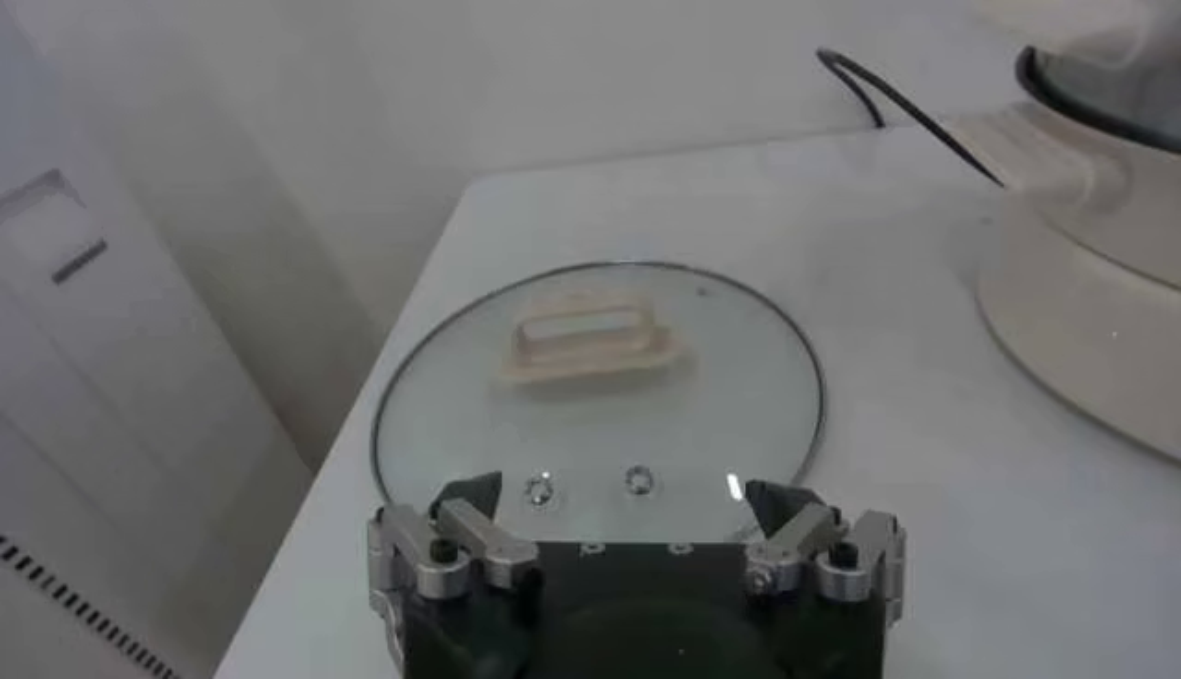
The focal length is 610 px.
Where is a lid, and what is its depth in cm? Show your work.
Position in the image: (620, 384)
Edges: (382, 402), (823, 402)
Span in pixels = 823 − 382 = 441 px
True span ≈ 27.9 cm
Distance = focal length × true span / span in pixels = 610 × 27.9 / 441 = 38.6 cm
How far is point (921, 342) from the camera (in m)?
0.387
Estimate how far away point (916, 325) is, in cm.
40.0
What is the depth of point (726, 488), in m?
0.314
